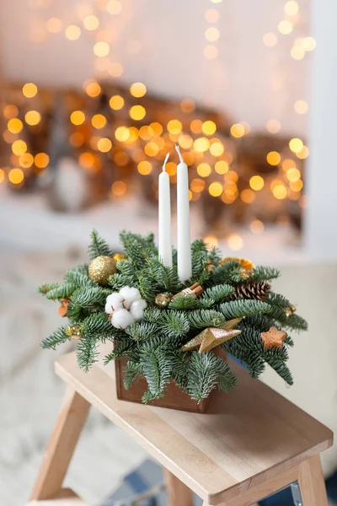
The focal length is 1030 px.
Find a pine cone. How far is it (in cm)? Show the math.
Pixel: (252, 291)
Opposite edges: (232, 294), (270, 288)
Span in pixels = √((270 − 232)² + (294 − 288)²) = 38 px
True span ≈ 5.1 cm
Depth = focal length × true span / span in pixels = 1030 × 5.1 / 38 = 138.2 cm
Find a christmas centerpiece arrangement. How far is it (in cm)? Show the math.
Pixel: (173, 313)
Opposite edges: (45, 285), (305, 328)
Span in pixels = √((305 − 45)² + (328 − 285)²) = 264 px
True span ≈ 34.9 cm
Depth = focal length × true span / span in pixels = 1030 × 34.9 / 264 = 136.2 cm
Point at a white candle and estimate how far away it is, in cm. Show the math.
Pixel: (184, 220)
Opposite edges: (177, 146), (184, 281)
Span in pixels = √((184 − 177)² + (281 − 146)²) = 135 px
True span ≈ 17.9 cm
Depth = focal length × true span / span in pixels = 1030 × 17.9 / 135 = 136.6 cm
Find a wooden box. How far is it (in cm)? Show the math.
Pixel: (165, 401)
Opposite edges: (116, 379), (205, 409)
Span in pixels = √((205 − 116)² + (409 − 379)²) = 94 px
True span ≈ 12.8 cm
Depth = focal length × true span / span in pixels = 1030 × 12.8 / 94 = 140.3 cm
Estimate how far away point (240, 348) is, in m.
1.354
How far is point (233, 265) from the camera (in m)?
1.425
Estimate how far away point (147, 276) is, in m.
1.383
